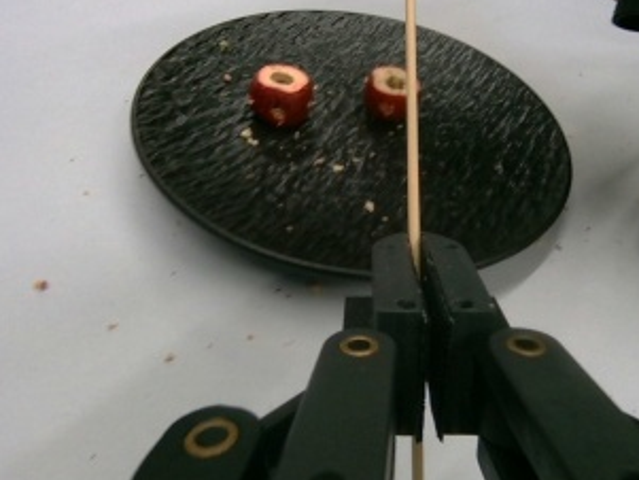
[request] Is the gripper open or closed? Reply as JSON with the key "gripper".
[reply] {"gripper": "closed"}
[request] Which is the more distant of the point at [158, 419] and the point at [100, 292]?
[reply] The point at [100, 292]
[request] Taking depth into account, what's the distance between the plate at [468, 173] and the point at [434, 279]?
[reply] 14.5 cm
[request] Of the point at [474, 362] and the point at [391, 187], which sits deeper in the scene?
[reply] The point at [391, 187]
[request] Camera-wise, the plate at [468, 173] or the point at [3, 298], which is closer?
[reply] The point at [3, 298]
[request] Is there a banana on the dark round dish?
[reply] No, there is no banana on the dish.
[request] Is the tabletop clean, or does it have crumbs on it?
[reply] The tabletop has some crumbs scattered on it.
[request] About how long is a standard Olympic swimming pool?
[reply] 50 metres
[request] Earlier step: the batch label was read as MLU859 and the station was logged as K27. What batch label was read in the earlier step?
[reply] The batch label was MLU859.
